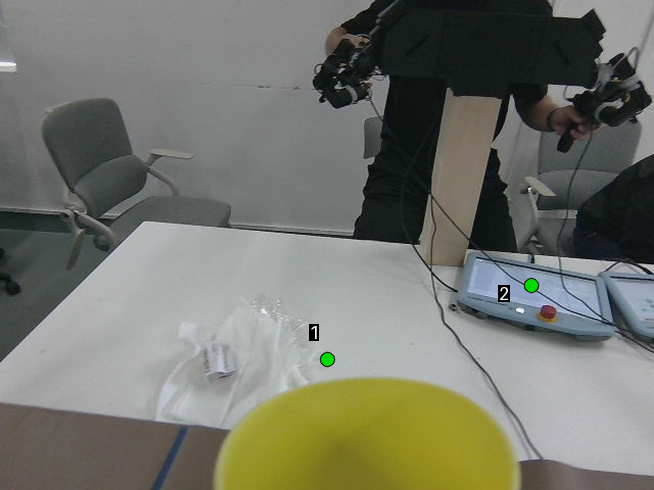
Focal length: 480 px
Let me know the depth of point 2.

approximately 102.0 cm

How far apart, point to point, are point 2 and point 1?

approximately 48.5 cm

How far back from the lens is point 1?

approximately 85.2 cm

